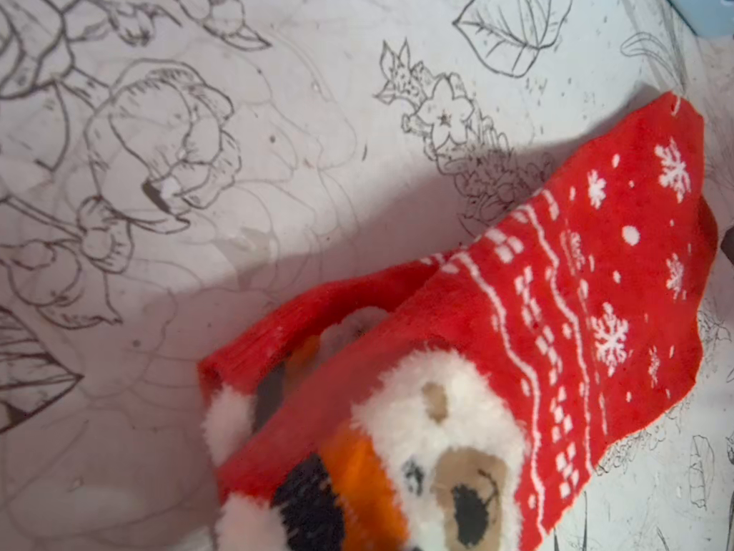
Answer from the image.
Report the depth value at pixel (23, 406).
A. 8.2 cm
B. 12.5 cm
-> A. 8.2 cm
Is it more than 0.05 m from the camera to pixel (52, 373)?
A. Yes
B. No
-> A. Yes
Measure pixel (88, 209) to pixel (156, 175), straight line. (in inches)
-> 0.6 in
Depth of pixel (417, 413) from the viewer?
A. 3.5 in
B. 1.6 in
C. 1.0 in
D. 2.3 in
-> A. 3.5 in
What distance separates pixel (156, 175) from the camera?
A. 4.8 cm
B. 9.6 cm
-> B. 9.6 cm
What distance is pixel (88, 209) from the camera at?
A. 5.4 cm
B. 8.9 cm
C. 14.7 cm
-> B. 8.9 cm
